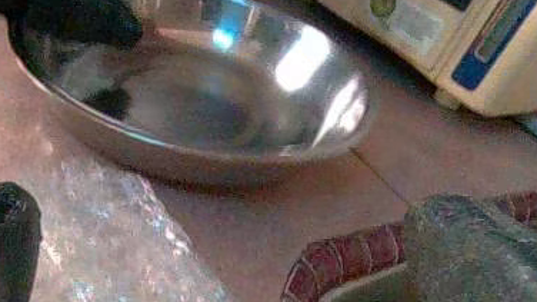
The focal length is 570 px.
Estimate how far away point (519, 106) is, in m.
0.369
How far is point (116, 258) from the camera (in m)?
0.149
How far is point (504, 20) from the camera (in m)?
0.332
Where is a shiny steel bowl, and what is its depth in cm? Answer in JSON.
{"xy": [233, 93], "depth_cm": 30.6}
